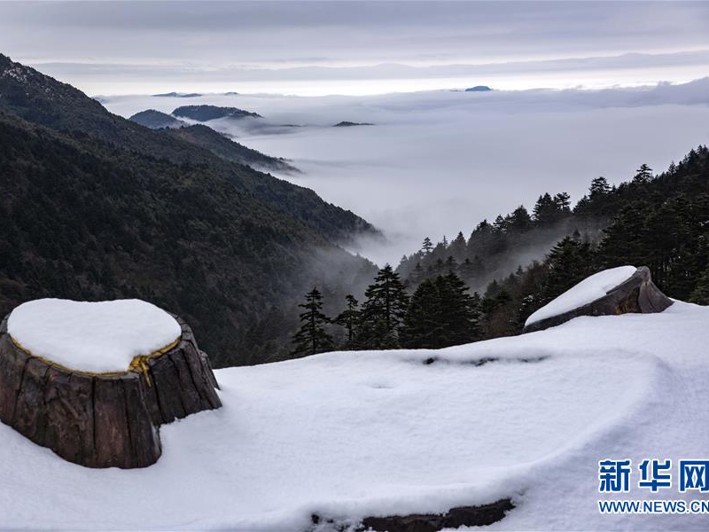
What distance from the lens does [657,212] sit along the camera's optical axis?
35.3 meters

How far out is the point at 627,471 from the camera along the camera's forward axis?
357 inches

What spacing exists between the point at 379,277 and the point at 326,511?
28.7 metres

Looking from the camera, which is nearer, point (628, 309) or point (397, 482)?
point (397, 482)

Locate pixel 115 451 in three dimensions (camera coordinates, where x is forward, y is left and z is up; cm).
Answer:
(885, 390, -304)

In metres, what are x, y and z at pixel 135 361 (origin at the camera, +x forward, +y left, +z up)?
(9.47, 3.83, -1.67)

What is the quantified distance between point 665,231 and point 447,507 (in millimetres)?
32110

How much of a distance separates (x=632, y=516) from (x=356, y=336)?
87.7 feet

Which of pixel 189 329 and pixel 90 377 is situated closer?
pixel 90 377

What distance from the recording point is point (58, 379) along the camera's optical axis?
866 centimetres

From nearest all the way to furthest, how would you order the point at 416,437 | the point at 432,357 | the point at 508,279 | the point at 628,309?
the point at 416,437
the point at 432,357
the point at 628,309
the point at 508,279

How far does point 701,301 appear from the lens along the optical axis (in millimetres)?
27639

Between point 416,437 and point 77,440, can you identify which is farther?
point 416,437

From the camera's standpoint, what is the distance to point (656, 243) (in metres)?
35.0

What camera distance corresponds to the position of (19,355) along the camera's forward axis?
904 centimetres

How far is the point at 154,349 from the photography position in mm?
9920

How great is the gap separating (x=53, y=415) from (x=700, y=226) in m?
39.0

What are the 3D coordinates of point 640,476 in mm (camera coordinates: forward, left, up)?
(9022, -4627, -3412)

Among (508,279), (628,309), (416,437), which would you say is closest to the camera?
(416,437)

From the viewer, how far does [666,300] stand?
18.1 m

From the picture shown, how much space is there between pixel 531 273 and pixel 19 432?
176 ft

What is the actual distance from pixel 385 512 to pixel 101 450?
4648mm

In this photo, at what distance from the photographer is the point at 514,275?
77.4 metres
